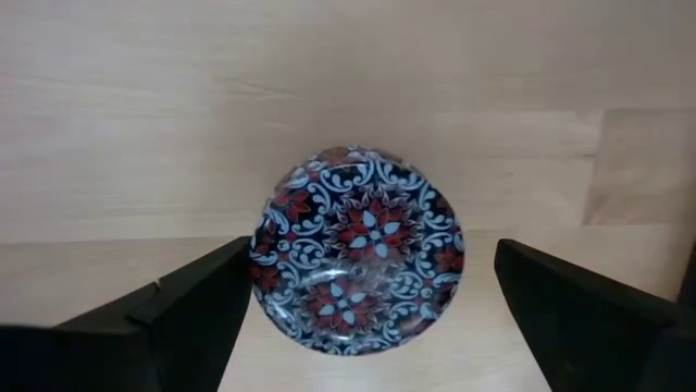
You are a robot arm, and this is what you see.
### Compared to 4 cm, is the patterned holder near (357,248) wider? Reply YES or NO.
YES

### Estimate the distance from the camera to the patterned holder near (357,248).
roughly 9.6 cm

